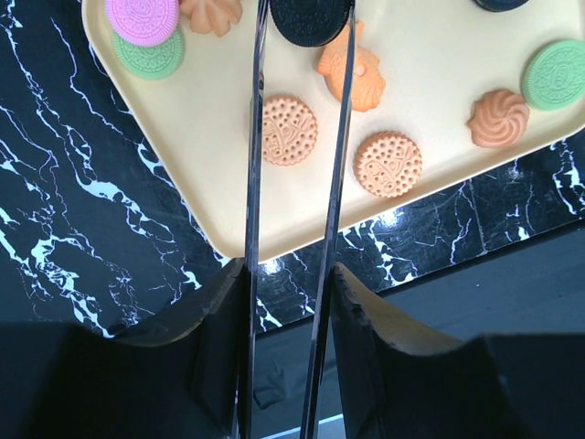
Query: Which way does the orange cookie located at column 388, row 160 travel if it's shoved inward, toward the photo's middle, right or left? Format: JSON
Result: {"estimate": "left"}
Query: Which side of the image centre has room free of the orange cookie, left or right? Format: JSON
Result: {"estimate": "left"}
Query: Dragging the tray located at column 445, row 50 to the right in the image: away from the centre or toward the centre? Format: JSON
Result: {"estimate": "away from the centre"}
